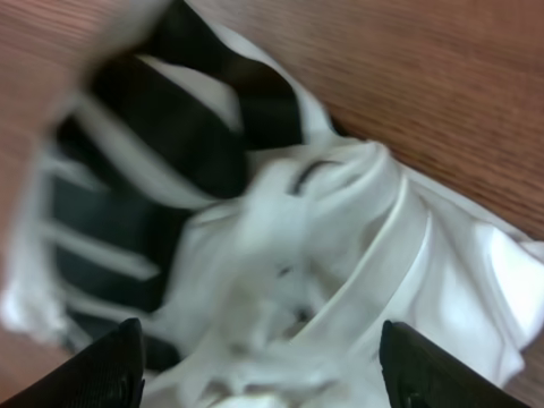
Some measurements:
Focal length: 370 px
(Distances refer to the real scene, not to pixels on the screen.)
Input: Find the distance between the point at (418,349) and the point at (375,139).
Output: roughly 0.104 m
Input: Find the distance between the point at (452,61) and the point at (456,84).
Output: roughly 0.009 m
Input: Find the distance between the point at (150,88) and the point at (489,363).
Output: roughly 0.146 m
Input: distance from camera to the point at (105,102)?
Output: Depth: 0.124 m.
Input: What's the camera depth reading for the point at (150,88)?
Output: Depth: 0.120 m.
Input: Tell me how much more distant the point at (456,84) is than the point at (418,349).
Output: It's 0.074 m deeper.
